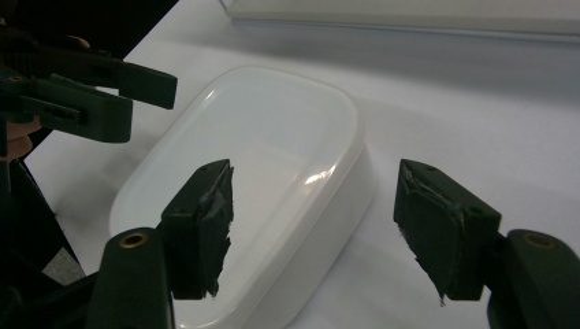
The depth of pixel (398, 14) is 9 in.
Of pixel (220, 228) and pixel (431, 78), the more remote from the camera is pixel (431, 78).
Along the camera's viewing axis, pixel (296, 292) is 6 in out.
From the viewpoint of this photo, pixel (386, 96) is 8 in away.
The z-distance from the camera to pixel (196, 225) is 3 in.
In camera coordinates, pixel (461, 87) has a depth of 7 in.
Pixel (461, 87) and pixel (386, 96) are 2 in apart.
